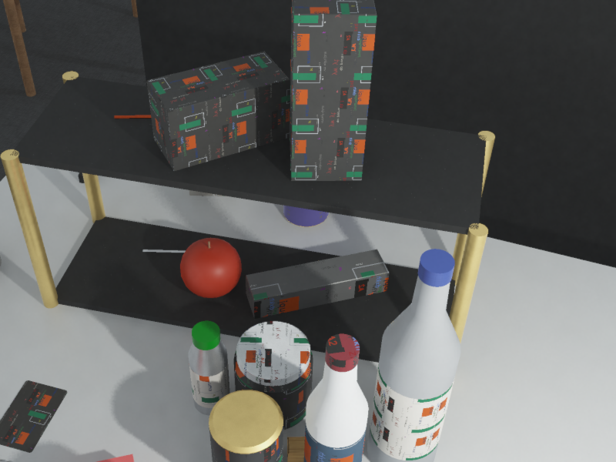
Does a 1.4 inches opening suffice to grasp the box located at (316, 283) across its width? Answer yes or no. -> No.
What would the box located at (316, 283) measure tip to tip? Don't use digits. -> Seven inches.
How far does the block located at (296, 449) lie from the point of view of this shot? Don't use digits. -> Thirty-five inches.
